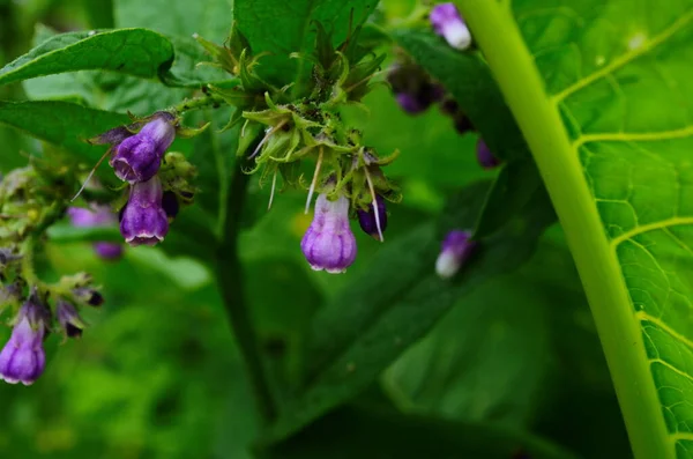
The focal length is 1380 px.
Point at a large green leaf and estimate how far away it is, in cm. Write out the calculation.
Position in the image: (399, 305)
Edges: (272, 432), (544, 194)
Apparent size = √((544 - 272)² + (432 - 194)²) = 361 px
Actual size ≈ 7.4 cm
Depth = focal length × actual size / apparent size = 1380 × 7.4 / 361 = 28.3 cm
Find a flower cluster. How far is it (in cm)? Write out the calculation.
Position in the image: (149, 176)
Edges: (147, 118), (151, 244)
Apparent size = √((151 - 147)² + (244 - 118)²) = 126 px
Actual size ≈ 2.1 cm
Depth = focal length × actual size / apparent size = 1380 × 2.1 / 126 = 23.0 cm
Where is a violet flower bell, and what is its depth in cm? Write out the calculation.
Position in the image: (329, 236)
Edges: (326, 195), (328, 272)
Apparent size = √((328 - 326)² + (272 - 195)²) = 77 px
Actual size ≈ 1.2 cm
Depth = focal length × actual size / apparent size = 1380 × 1.2 / 77 = 21.5 cm
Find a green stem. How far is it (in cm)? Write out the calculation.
Position in the image: (237, 296)
Edges: (235, 167), (265, 421)
Apparent size = √((265 - 235)² + (421 - 167)²) = 256 px
Actual size ≈ 5.3 cm
Depth = focal length × actual size / apparent size = 1380 × 5.3 / 256 = 28.6 cm
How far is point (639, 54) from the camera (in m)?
0.219
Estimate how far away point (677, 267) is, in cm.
22.8
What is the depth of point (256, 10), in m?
0.225
